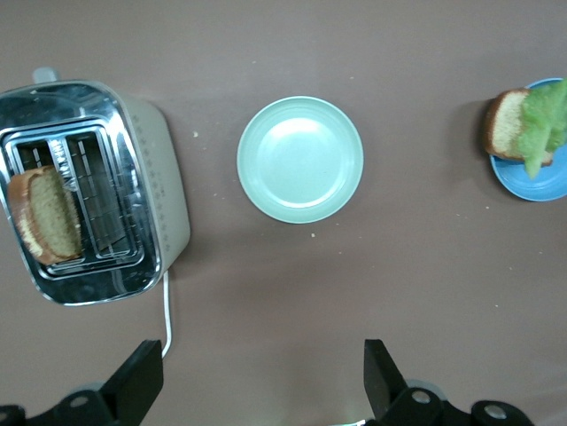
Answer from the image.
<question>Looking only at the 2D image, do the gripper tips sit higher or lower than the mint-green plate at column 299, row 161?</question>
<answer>lower</answer>
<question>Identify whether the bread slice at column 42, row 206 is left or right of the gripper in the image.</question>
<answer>left</answer>
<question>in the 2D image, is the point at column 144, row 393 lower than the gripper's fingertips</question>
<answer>yes</answer>
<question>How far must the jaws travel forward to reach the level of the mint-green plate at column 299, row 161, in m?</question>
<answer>approx. 0.409 m</answer>
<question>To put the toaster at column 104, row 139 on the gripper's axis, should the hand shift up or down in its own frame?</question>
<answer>up</answer>
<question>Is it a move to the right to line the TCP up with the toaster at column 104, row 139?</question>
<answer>no</answer>
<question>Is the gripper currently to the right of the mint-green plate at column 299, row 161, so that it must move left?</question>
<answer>no</answer>
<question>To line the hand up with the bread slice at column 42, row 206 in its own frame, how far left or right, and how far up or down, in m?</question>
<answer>0.246 m to the left and 0.056 m up</answer>
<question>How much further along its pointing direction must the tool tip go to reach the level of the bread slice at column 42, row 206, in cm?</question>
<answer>approx. 19.7 cm</answer>
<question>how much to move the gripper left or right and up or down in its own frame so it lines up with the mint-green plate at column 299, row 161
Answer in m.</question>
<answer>0.032 m to the right and 0.116 m up</answer>
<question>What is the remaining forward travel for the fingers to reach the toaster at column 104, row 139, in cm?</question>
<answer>approx. 21.5 cm</answer>
